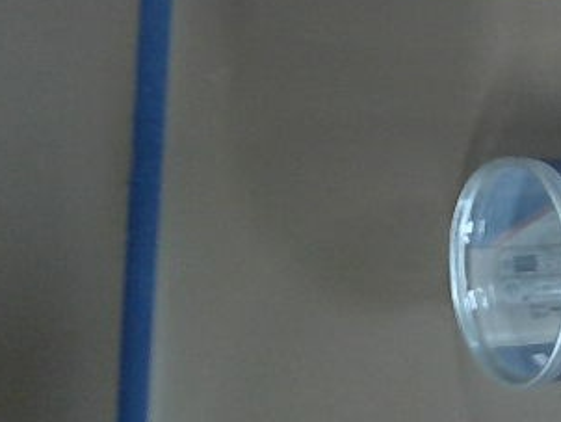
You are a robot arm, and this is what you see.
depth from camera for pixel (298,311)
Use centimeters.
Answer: Looks like 30.0 centimeters.
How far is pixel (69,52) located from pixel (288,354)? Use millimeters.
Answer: I get 123 millimeters.
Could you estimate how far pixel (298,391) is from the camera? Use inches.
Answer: Estimated at 12.0 inches.
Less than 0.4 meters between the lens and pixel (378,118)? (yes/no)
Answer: yes
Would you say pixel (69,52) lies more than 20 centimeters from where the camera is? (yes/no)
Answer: yes
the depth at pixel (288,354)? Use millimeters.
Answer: Close to 302 millimeters.
